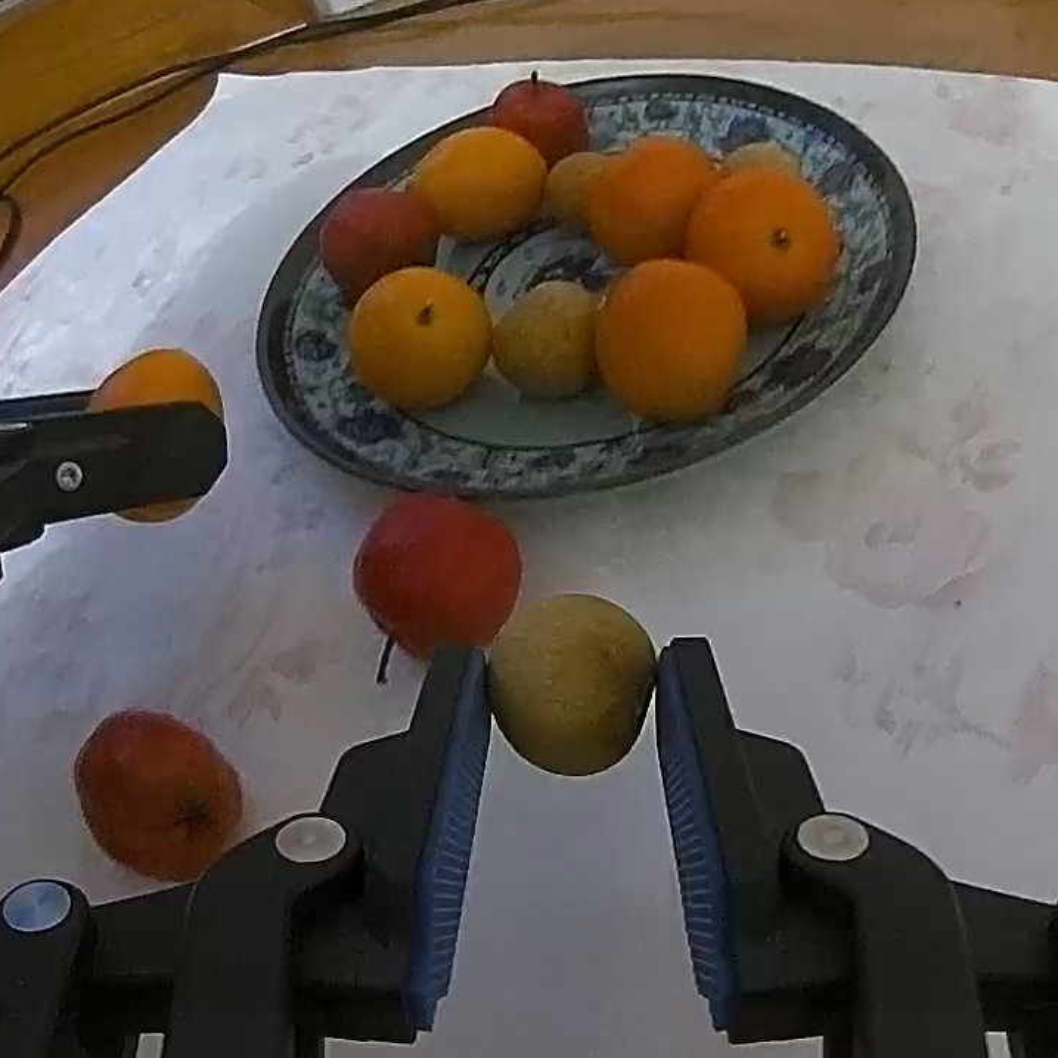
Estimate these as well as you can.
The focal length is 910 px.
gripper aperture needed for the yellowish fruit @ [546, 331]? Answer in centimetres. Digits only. 2.3
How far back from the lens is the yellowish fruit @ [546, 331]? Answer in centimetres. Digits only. 20.0
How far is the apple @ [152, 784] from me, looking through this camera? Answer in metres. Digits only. 0.142
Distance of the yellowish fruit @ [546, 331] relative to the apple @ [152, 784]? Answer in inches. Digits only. 4.9
